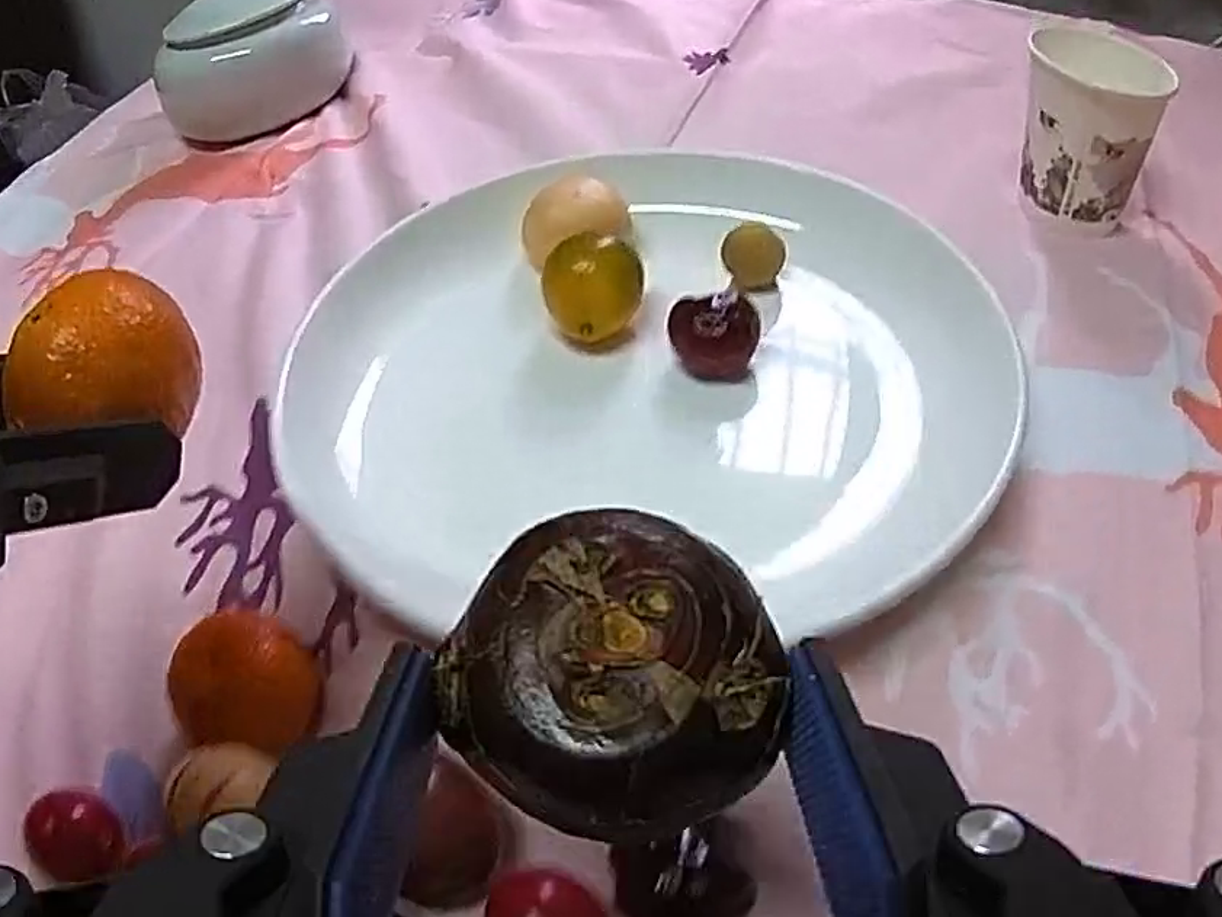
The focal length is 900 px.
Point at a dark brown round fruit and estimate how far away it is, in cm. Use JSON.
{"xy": [615, 670], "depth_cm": 10.7}
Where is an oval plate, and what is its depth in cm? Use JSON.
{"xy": [438, 422], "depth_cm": 31.6}
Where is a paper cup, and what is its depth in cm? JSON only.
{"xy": [1100, 93], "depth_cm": 31.1}
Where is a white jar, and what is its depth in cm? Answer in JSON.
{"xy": [252, 54], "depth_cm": 49.0}
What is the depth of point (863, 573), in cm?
24.0
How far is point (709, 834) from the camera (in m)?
0.190
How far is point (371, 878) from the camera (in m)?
0.082
